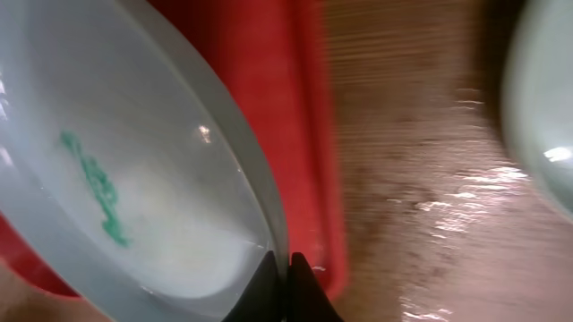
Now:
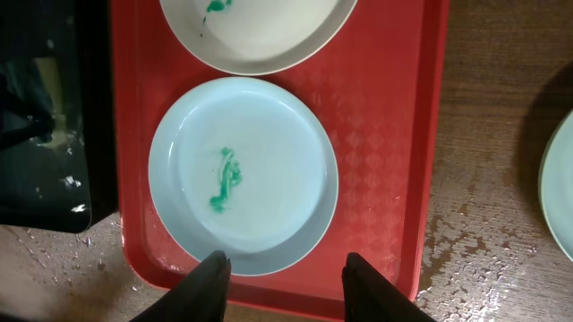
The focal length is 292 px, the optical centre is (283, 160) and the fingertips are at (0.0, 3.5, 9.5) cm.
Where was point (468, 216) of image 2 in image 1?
[405, 160]
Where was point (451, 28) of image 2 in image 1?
out of view
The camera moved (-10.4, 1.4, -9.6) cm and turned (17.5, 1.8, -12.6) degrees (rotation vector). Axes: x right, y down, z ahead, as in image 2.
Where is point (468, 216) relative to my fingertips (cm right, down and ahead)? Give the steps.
Match in image 1: (405, 160)
Lens distortion: small
Without the rotation = (405, 160) rotated by (-17.5, -1.8, 12.6) degrees = (388, 279)
Disparity in x = 388 - 468 = -80 px
Pixels from centre = 388 - 283 = 105 px
Depth = (focal length * move right - pixels from centre * move ahead) / disparity = (292 * (-10.4) - 105 * (-9.6)) / (-80) = (-3036.8 - (-1008)) / (-80) = -2028.8 / (-80) = 25.4 cm
Right of the camera ~ 16.3 cm
Down from the camera ~ 4.9 cm
Offset = (right, down, depth) - fingertips = (16.3, 4.9, 25.4) - (0.0, 3.5, 9.5) = (16.3, 1.4, 15.9) cm
Between the fingers? no
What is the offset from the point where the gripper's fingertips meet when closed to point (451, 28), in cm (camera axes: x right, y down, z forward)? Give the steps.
Match in image 1: out of view, so can't triangulate
Depth by eye ~ 23.4 cm
Right of the camera ~ 13.6 cm
Down from the camera ~ -10.7 cm
Offset = (right, down, depth) - fingertips = (13.6, -10.7, 23.4) - (0.0, 3.5, 9.5) = (13.6, -14.2, 13.9) cm
Between the fingers? no
